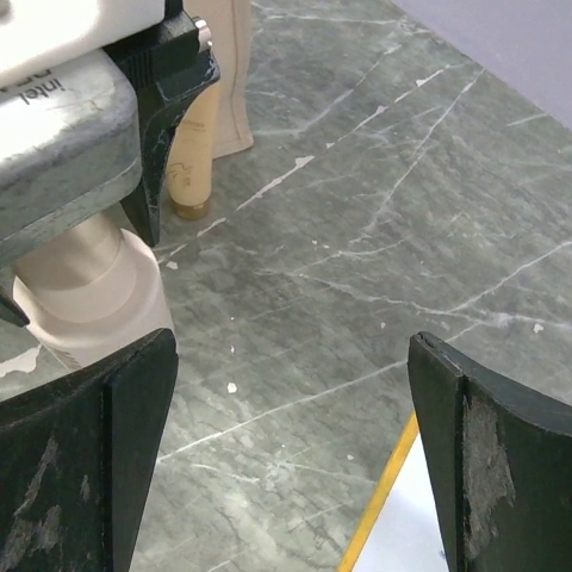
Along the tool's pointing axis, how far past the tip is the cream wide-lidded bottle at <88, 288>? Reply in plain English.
About 4.5 centimetres.

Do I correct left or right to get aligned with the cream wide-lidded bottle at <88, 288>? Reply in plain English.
It's left for the cream wide-lidded bottle at <88, 288>.

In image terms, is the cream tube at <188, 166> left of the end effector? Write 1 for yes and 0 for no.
1

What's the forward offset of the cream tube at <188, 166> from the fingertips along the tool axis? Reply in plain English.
20.4 centimetres along the approach axis.

